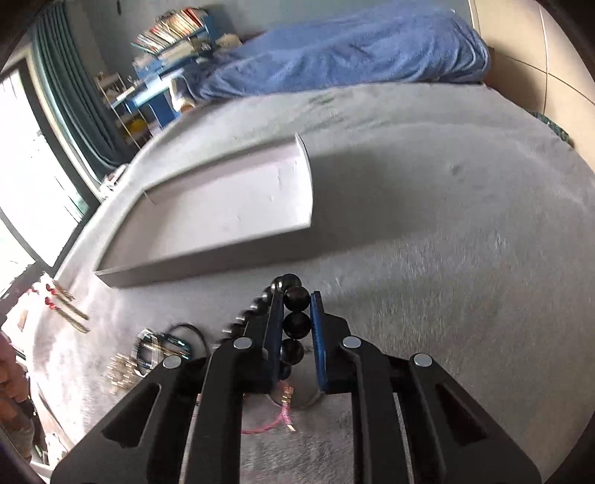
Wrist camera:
[request] I want to know how far the surface at (x=186, y=83) is from the surface at (x=293, y=262). Answer in cm. Digits only.
[reply] 107.1
[request] Of the surface at (x=196, y=252) and the surface at (x=186, y=83), which lies nearer to the camera?
[reply] surface at (x=196, y=252)
[request] depth from camera for the surface at (x=471, y=229)
Answer in cm. Digits only.
[reply] 16.8
[request] how far is the surface at (x=385, y=378) from the surface at (x=275, y=152) in real life
Answer in cm. Digits only.
[reply] 30.4
[request] Distance of the surface at (x=293, y=262) from the lens? Answer in cm. Digits only.
[reply] 19.8
